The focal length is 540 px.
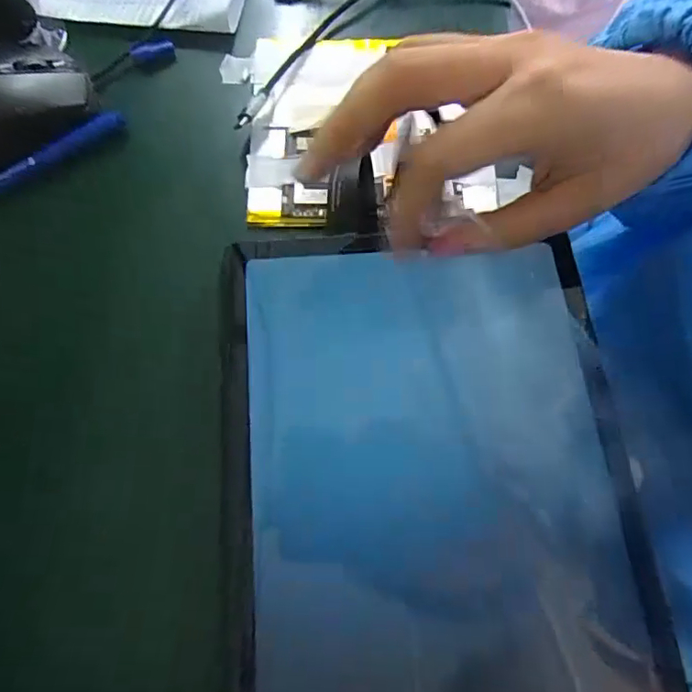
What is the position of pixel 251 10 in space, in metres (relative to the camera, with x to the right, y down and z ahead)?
(-0.058, -0.205, 0.323)

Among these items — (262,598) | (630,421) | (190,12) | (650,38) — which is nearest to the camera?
(650,38)

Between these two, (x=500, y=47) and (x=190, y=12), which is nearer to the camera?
(x=500, y=47)

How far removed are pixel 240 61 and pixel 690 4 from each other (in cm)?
22.3

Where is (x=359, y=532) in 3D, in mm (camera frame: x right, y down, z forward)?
(9, 136, 401)

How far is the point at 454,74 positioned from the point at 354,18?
0.667 ft

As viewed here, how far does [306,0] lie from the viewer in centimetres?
34.1

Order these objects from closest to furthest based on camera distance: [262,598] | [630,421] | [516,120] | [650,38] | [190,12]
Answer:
1. [516,120]
2. [650,38]
3. [630,421]
4. [190,12]
5. [262,598]

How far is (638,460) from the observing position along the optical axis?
269 millimetres

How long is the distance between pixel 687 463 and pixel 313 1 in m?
0.336

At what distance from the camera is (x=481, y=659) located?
0.307 metres

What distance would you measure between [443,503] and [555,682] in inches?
5.39

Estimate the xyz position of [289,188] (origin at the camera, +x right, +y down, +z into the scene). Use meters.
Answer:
(-0.030, -0.081, 0.276)

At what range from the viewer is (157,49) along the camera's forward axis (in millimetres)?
304

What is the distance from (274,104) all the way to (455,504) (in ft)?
0.957

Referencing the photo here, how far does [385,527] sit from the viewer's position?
1.310ft

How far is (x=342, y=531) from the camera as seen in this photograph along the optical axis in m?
0.403

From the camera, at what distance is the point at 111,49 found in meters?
0.322

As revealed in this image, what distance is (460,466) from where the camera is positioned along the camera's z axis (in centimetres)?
40.0

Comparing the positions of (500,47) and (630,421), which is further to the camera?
(630,421)

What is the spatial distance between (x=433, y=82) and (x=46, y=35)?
283mm

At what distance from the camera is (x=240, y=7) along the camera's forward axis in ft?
1.041
